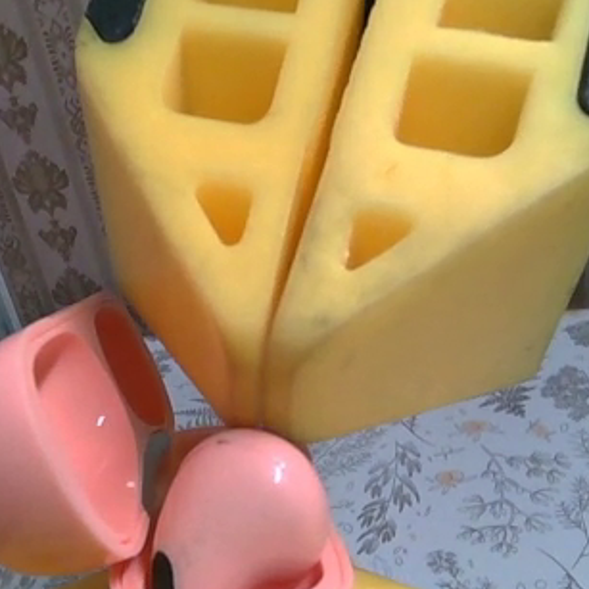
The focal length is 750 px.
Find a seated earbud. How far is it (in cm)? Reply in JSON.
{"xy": [242, 530], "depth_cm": 6.3}
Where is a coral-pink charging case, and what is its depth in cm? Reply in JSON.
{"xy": [43, 428], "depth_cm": 5.6}
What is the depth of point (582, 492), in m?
0.451
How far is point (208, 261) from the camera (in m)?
0.063
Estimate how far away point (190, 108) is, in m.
0.077
